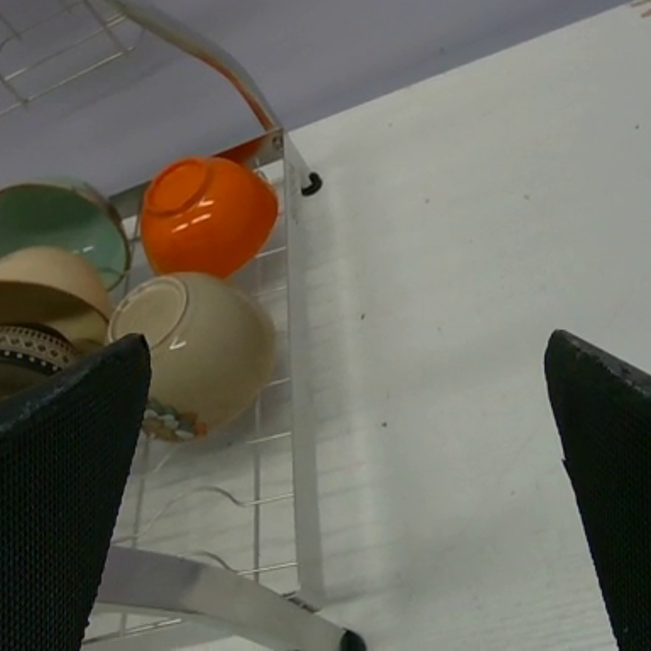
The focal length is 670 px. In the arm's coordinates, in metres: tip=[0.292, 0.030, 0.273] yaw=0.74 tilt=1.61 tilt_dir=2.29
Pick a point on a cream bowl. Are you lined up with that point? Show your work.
Cream bowl: at (202, 349)
Where the gripper would land, going straight down: (553, 621)
Offset right in the image ≈ -0.163 m
Offset up in the image ≈ 0.139 m
Image right, in the arm's axes = (cos(yaw), sin(yaw)) = (cos(0.74), sin(0.74)) = (0.738, 0.674)
Image up, in the arm's axes = (-sin(yaw), cos(yaw)) = (-0.674, 0.738)
Move = offset right × image right + offset up × image up = -0.163 × (0.738, 0.674) + 0.139 × (-0.674, 0.738) = (-0.214, -0.007) m
Goal = tip + move = (0.292, 0.030) + (-0.214, -0.007) = (0.078, 0.023) m
Distance to move = √((-0.214)² + (-0.007)²) = 0.214 m
Lined up (within 0.02 m)? 0.214 ≥ 0.02, so no
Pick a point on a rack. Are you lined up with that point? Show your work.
Rack: at (300, 398)
Where the gripper would land, going straight down: (553, 621)
Offset right in the image ≈ -0.118 m
Offset up in the image ≈ 0.121 m
Image right, in the arm's axes = (cos(yaw), sin(yaw)) = (cos(0.74), sin(0.74)) = (0.738, 0.674)
Image up, in the arm's axes = (-sin(yaw), cos(yaw)) = (-0.674, 0.738)
Move = offset right × image right + offset up × image up = -0.118 × (0.738, 0.674) + 0.121 × (-0.674, 0.738) = (-0.169, 0.010) m
Goal = tip + move = (0.292, 0.030) + (-0.169, 0.010) = (0.123, 0.040) m
Distance to move = √((-0.169)² + 0.010²) = 0.169 m
Lined up (within 0.02 m)? 0.169 ≥ 0.02, so no
